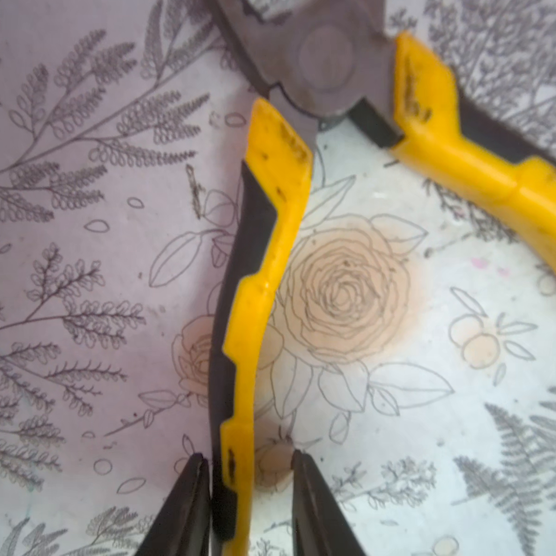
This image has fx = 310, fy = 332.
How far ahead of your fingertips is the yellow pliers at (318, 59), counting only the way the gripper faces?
17 millimetres in the pointing direction.
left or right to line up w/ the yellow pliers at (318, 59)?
The yellow pliers at (318, 59)? right.
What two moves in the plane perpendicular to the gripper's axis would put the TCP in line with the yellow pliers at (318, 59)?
Shift 12 millimetres right and 99 millimetres up.
